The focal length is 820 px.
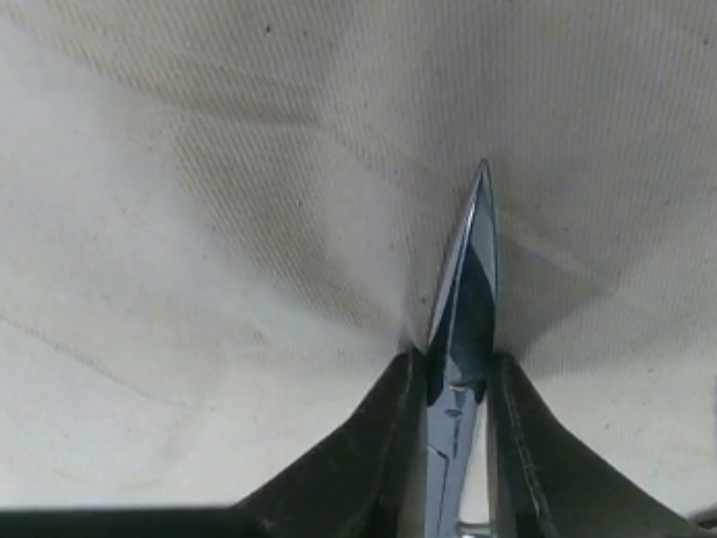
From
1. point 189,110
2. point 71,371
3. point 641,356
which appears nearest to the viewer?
point 189,110

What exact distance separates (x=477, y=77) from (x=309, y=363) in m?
0.074

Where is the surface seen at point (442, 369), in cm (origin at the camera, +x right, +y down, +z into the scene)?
(1.5, 1.7, 13.9)

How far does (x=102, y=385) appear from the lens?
17.3cm

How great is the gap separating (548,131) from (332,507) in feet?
0.165

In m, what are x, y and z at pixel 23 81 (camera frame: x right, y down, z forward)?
(-0.041, -0.023, 0.107)

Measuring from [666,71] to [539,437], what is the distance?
0.153ft

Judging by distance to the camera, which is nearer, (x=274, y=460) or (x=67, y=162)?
(x=67, y=162)

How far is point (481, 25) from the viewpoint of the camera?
0.287ft

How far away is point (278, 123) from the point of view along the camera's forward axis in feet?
0.343

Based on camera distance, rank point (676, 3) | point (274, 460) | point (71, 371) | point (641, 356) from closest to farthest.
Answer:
1. point (676, 3)
2. point (641, 356)
3. point (71, 371)
4. point (274, 460)

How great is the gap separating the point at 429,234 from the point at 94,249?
54mm

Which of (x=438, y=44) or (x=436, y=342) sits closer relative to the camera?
(x=438, y=44)

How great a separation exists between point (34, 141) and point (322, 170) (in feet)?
0.129

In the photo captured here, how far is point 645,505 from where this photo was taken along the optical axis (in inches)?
3.08

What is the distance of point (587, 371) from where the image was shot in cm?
13.9

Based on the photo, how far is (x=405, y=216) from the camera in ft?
0.375

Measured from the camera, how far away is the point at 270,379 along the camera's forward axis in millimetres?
159

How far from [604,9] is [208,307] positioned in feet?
0.277

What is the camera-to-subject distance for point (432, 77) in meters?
0.094

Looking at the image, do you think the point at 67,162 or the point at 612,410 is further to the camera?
the point at 612,410

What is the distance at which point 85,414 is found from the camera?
0.186m

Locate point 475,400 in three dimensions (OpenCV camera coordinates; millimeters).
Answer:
(22, 24, 149)
